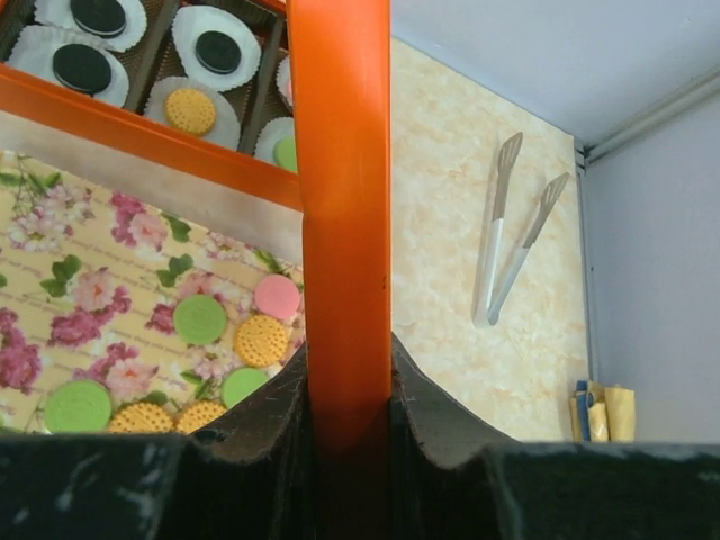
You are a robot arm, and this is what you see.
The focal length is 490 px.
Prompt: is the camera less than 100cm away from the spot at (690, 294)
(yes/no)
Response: Yes

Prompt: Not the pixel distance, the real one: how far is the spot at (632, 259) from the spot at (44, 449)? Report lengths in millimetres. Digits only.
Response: 807

